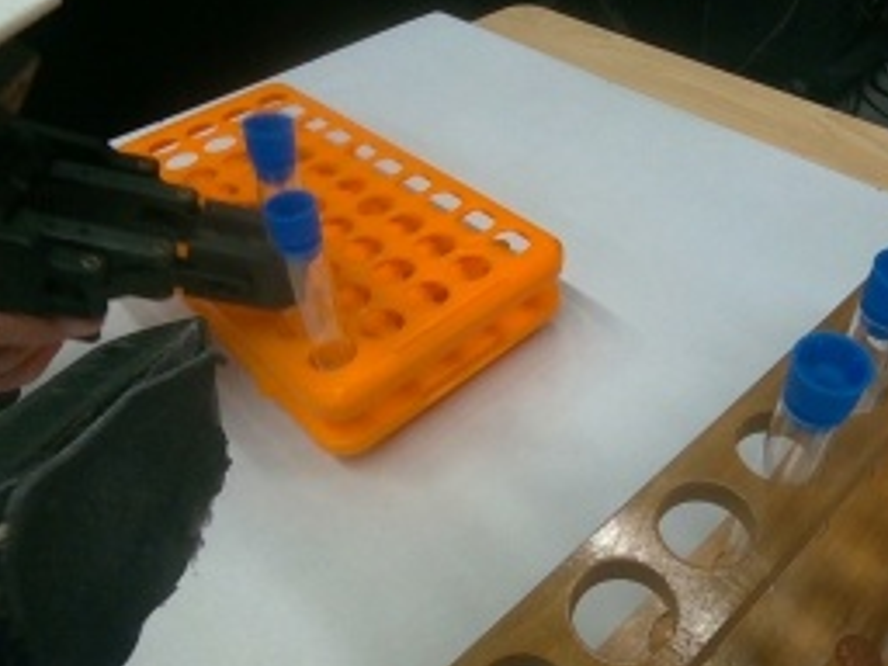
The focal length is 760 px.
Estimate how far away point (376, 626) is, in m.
0.25
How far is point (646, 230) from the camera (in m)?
0.40
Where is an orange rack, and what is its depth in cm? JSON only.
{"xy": [445, 268], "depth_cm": 31.0}
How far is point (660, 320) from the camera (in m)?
0.35
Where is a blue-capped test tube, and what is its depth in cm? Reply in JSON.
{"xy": [293, 209], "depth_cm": 23.6}
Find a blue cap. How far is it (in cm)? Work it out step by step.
Location: (830, 376)
Edges: (799, 414), (849, 339)
Span in pixels = sqrt((849 - 799)**2 + (414 - 339)**2) = 90 px
Actual span ~ 1.9 cm
Depth = focal length * actual span / span in pixels = 760 * 1.9 / 90 = 16.0 cm
